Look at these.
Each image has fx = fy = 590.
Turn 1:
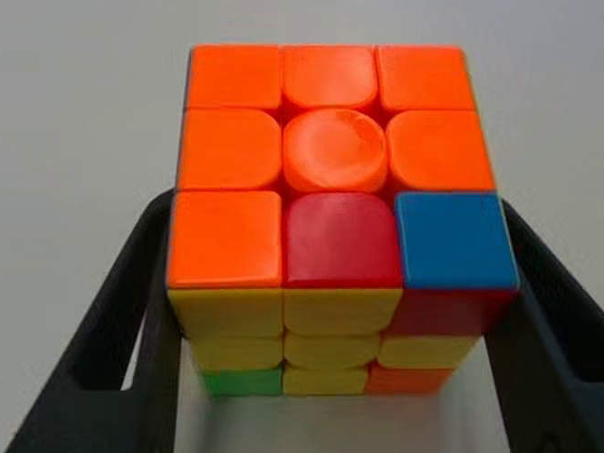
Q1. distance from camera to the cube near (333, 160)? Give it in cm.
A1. 10.6 cm

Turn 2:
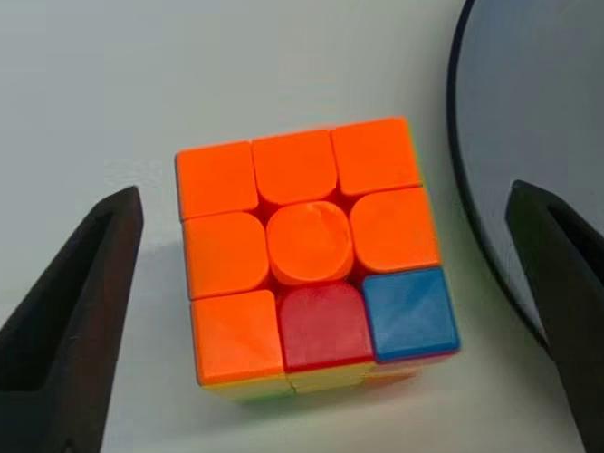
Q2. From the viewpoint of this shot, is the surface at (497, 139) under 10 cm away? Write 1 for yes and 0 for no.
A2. 0

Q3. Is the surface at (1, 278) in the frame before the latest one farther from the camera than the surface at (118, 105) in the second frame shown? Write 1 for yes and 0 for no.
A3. 0

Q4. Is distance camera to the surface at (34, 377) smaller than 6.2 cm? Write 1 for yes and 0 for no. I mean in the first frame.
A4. 0

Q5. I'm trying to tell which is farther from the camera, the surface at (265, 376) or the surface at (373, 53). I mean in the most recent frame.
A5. The surface at (373, 53)

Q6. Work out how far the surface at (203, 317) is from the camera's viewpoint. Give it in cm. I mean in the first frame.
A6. 10.2 cm

